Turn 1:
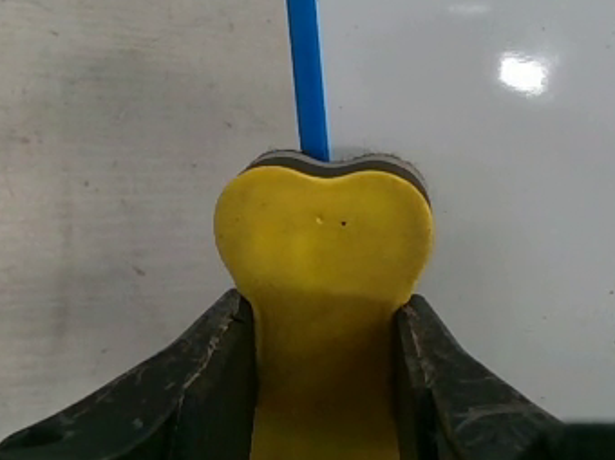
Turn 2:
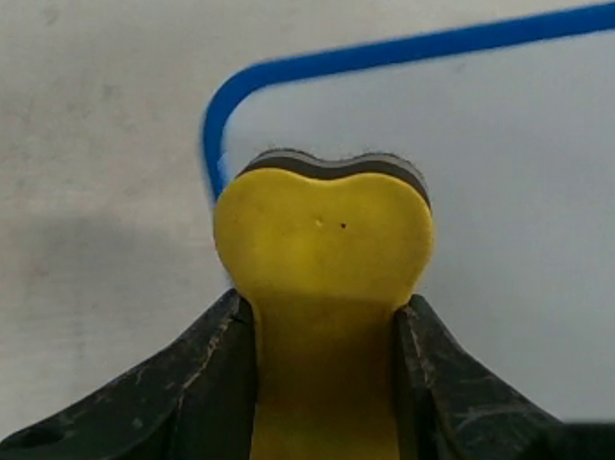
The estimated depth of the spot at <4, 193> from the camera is 28 centimetres.
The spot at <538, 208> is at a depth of 17 centimetres.
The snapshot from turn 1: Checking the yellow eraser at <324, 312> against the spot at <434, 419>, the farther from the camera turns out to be the yellow eraser at <324, 312>.
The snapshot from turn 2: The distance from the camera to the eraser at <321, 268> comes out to 13 centimetres.
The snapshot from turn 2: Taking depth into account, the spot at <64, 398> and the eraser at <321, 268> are 19 centimetres apart.
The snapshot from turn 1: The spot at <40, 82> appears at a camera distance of 24 centimetres.
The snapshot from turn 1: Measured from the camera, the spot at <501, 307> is 14 centimetres away.
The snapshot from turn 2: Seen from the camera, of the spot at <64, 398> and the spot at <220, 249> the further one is the spot at <64, 398>.
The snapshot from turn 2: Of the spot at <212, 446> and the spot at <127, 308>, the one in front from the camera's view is the spot at <212, 446>.
